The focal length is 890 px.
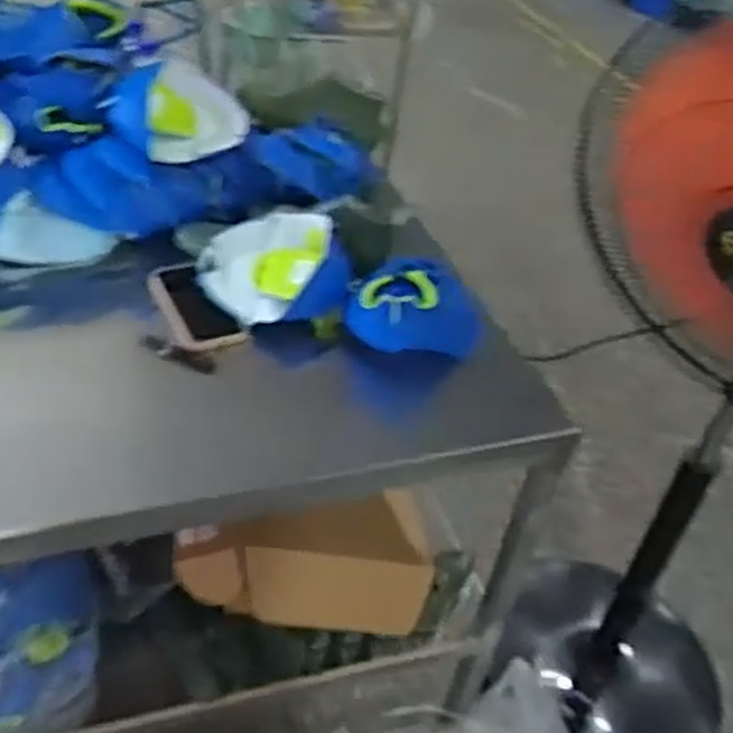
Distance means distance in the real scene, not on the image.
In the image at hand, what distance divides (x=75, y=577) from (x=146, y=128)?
59.7 centimetres

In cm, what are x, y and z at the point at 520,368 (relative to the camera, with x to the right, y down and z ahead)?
(20.5, -0.2, 123.9)

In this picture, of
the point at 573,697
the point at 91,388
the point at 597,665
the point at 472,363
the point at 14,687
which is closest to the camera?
the point at 14,687

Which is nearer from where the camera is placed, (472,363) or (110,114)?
(110,114)

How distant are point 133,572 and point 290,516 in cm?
23.0

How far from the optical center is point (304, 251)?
1.152m

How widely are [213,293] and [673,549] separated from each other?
97.1cm

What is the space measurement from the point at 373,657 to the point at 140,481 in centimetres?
44.4

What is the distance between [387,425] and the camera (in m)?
1.172

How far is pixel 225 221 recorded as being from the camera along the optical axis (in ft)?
4.192

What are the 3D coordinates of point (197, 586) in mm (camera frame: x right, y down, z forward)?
(-209, 266, 1113)

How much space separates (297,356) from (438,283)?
0.777 feet

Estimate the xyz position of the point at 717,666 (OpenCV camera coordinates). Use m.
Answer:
(0.588, 0.499, 1.650)

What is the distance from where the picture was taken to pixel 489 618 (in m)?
1.376

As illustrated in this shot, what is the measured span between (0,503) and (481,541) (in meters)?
0.790

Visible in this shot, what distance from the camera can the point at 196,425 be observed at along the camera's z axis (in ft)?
4.446

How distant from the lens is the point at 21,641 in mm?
1020

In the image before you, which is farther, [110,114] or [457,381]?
[457,381]

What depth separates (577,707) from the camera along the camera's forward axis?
5.158ft

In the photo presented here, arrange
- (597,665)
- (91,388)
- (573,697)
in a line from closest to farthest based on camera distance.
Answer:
(91,388), (573,697), (597,665)

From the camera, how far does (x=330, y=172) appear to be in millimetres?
1322

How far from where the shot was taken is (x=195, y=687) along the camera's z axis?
3.864 feet

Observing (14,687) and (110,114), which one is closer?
(14,687)
